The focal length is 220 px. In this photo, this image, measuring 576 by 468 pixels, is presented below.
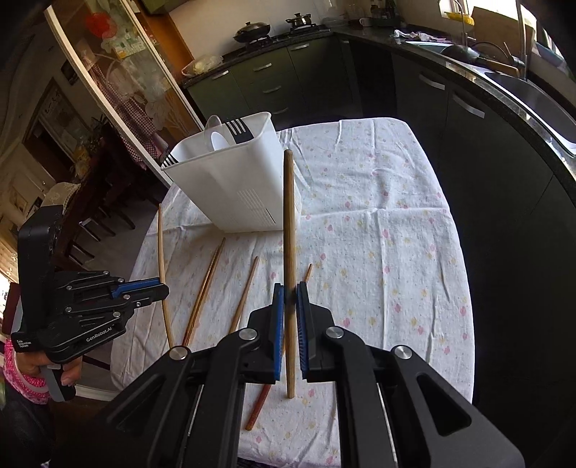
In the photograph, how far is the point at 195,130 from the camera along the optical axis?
1536 millimetres

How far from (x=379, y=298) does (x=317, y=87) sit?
1809mm

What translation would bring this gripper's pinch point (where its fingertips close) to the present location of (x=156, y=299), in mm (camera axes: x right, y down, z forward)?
(-134, 27, 64)

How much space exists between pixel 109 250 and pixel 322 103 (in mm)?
2592

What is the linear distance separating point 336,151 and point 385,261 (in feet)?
0.754

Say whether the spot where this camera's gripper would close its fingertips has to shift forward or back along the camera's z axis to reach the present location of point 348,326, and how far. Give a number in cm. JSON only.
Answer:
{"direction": "forward", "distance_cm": 9.3}

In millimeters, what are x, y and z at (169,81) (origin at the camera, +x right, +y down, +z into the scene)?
(-888, -1182, 1198)

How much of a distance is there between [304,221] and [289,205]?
185 mm

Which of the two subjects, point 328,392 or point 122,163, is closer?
point 328,392

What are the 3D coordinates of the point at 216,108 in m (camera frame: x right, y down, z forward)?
(-0.594, -1.090, 1.585)

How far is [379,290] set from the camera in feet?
0.762

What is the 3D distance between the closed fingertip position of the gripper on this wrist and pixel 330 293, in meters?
0.134

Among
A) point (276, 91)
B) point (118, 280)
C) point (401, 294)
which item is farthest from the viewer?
point (276, 91)

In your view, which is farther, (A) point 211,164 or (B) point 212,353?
(A) point 211,164

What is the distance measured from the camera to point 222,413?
0.132 ft

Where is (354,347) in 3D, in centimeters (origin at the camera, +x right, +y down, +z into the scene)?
(2.3, 3.7, 6.6)

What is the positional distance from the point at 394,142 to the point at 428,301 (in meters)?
0.289

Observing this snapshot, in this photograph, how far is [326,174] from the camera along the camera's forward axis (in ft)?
1.159

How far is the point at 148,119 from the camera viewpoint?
3.346 feet

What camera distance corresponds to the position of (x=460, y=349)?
16.0 centimetres

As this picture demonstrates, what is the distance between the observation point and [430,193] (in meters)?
0.268

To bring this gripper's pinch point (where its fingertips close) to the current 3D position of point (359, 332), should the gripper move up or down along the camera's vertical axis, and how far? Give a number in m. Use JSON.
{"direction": "down", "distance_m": 0.066}

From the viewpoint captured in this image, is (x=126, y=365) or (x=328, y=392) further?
(x=126, y=365)

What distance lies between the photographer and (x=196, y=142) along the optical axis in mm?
258

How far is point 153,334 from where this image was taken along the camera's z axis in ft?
0.963

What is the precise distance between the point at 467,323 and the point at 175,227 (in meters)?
0.503

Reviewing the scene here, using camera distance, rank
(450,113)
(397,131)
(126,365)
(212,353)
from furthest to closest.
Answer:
(450,113), (397,131), (126,365), (212,353)
